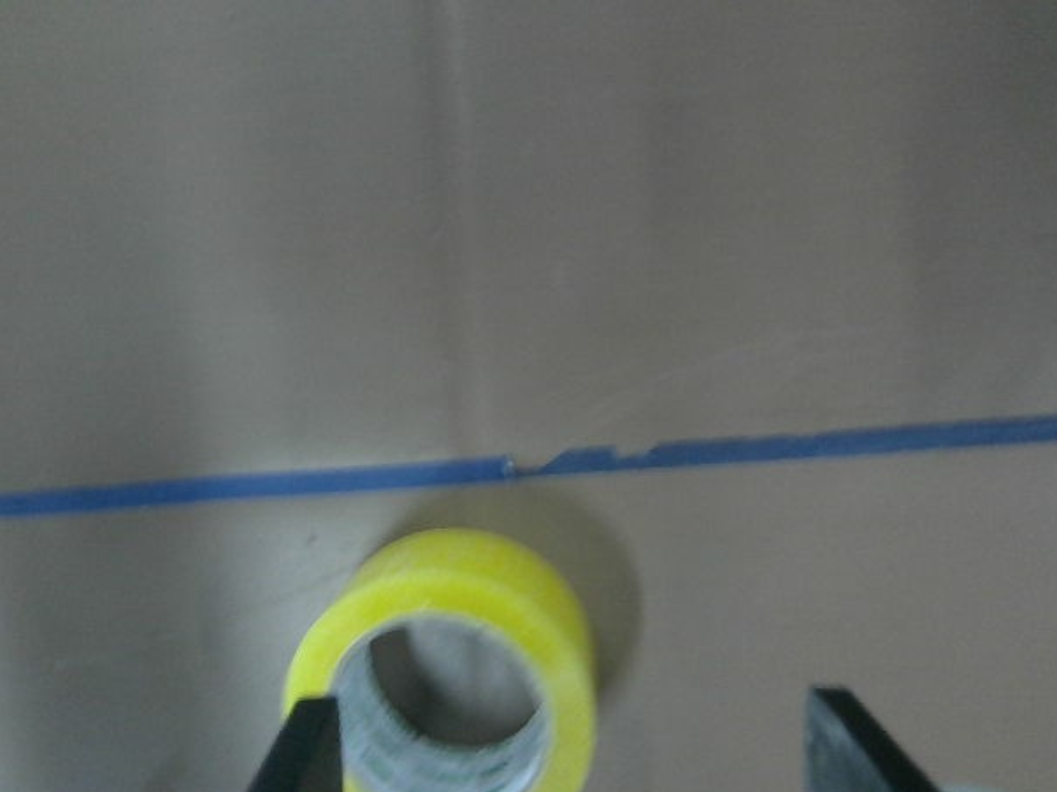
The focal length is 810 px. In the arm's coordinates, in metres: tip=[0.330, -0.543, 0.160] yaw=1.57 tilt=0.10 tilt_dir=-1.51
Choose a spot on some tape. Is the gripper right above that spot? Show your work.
Tape: pixel (417, 789)
Spot straight below the gripper: (581, 531)
Offset right in the picture ≈ -0.063 m
Offset up in the picture ≈ -0.094 m
Picture right, in the arm's axes = (cos(yaw), sin(yaw)) = (cos(1.57), sin(1.57)) = (0.001, 1.000)
Picture up, in the arm's axes = (-sin(yaw), cos(yaw)) = (-1.000, 0.001)
Move = offset right × picture right + offset up × picture up = -0.063 × (0.001, 1.000) + (-0.094) × (-1.000, 0.001) = (0.094, -0.063) m
Goal = tip + move = (0.330, -0.543) + (0.094, -0.063) = (0.424, -0.606) m
Distance to move = √(0.094² + (-0.063)²) = 0.113 m
Lined up (within 0.02 m)? 0.113 ≥ 0.02, so no
